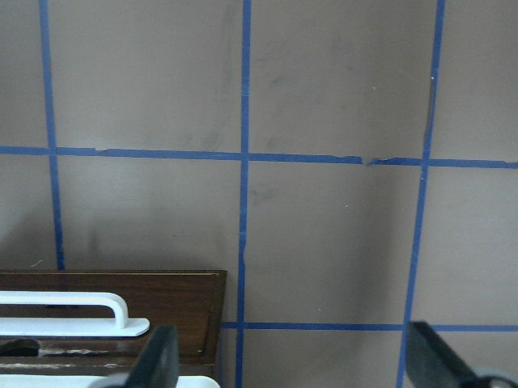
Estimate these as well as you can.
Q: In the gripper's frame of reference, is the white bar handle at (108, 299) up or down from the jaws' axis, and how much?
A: 56 mm down.
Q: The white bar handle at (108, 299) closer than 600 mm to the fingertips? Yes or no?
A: Yes.
